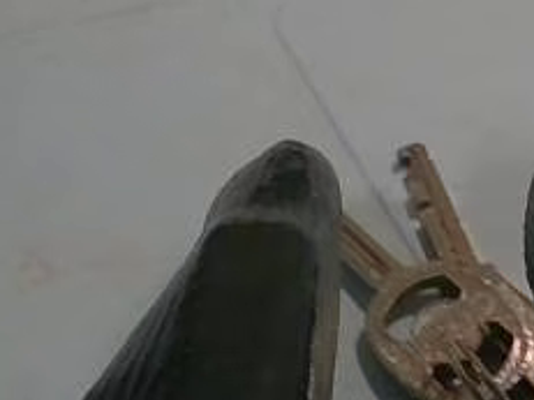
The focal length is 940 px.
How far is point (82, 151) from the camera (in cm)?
15.7
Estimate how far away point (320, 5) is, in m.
0.187
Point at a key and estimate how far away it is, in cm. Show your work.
Pixel: (449, 327)
Opposite edges: (389, 368), (511, 284)
Size in the image = sqrt((511 - 389)**2 + (368 - 284)**2) = 148 px
Real size ~ 2.1 cm
Distance = focal length * real size / size in the image = 940 * 2.1 / 148 = 13.3 cm
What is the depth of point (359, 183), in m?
0.151
